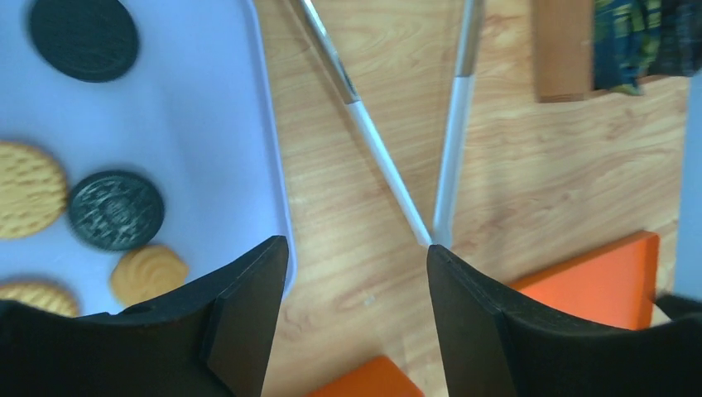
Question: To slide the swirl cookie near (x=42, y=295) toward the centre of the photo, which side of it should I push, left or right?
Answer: left

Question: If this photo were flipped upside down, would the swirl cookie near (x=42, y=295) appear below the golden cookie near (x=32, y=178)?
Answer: no

